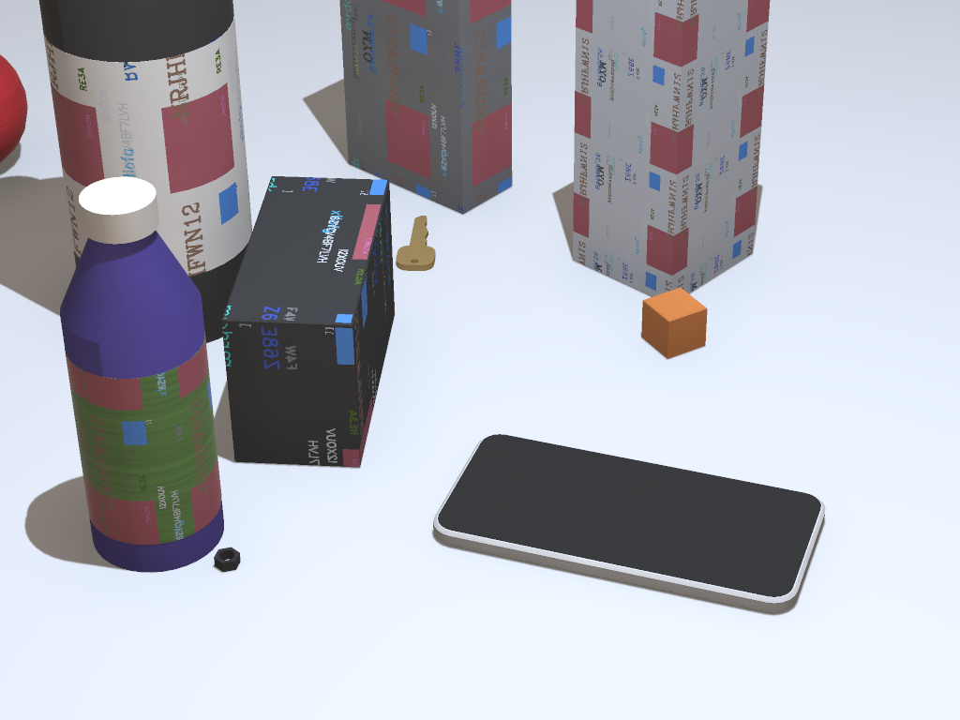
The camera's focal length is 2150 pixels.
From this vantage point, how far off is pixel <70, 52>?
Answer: 0.967 m
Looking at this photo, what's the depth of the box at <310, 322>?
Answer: 0.925 m
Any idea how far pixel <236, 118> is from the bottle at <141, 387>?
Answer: 0.204 m
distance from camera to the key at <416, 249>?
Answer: 1.116 m
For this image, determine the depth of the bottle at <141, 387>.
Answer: 0.855 m
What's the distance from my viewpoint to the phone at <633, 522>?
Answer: 0.918 m
